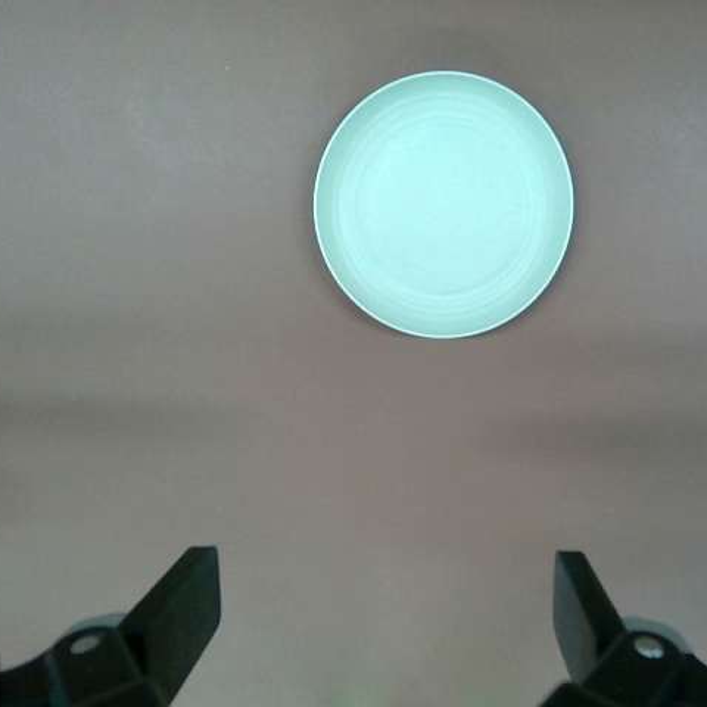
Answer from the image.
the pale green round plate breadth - 223 mm
